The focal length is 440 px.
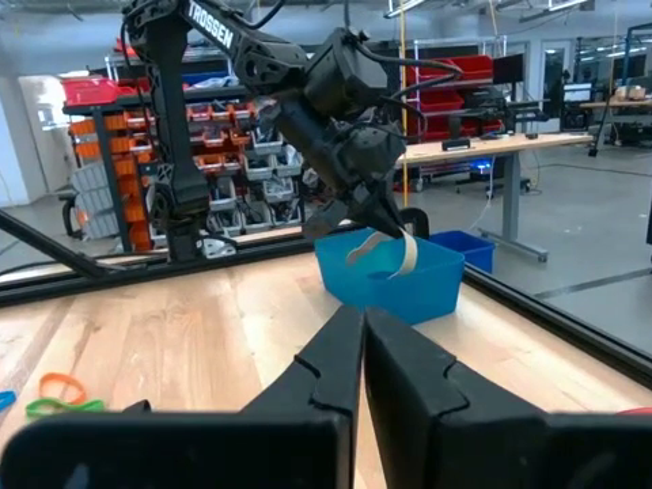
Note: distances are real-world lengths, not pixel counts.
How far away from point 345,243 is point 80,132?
258.4 centimetres

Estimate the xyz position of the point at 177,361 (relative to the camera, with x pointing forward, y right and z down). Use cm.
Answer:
(46.5, -16.0, 12.6)

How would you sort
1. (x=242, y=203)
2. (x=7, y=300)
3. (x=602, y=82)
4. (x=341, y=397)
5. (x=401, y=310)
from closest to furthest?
(x=341, y=397)
(x=401, y=310)
(x=7, y=300)
(x=242, y=203)
(x=602, y=82)

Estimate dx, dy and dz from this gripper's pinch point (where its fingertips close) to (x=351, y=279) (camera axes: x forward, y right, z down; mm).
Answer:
(398, 21, 21)

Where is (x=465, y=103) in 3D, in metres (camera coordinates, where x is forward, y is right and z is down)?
(3.604, 1.133, -1.146)

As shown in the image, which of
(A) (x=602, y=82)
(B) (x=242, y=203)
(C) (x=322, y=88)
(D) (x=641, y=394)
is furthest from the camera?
(A) (x=602, y=82)

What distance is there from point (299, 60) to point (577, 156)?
246.80 inches

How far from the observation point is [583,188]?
14.896ft

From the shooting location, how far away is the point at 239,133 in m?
2.28

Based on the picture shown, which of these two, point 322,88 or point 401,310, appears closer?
point 322,88

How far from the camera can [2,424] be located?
38.5 centimetres

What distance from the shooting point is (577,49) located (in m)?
5.02

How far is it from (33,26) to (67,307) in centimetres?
520.8

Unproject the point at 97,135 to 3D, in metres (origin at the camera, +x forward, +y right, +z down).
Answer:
(2.487, -1.321, -0.630)

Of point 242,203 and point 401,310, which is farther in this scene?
point 242,203

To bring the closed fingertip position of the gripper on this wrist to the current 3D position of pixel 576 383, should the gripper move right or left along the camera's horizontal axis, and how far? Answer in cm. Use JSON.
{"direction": "right", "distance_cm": 20.6}

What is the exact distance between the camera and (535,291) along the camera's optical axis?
2.43 meters

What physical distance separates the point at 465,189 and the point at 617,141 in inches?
101.02

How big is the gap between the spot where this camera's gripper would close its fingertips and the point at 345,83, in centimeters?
36.7

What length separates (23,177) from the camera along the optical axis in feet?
15.35

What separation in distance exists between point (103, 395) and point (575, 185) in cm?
514.2

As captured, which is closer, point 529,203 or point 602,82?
point 529,203

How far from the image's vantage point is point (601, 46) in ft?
16.48

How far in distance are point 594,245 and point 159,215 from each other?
312.4 centimetres

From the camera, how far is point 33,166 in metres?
4.78

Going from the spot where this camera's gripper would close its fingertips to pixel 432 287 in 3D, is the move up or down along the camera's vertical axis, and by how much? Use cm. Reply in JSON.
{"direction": "down", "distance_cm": 2.9}

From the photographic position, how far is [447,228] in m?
3.31
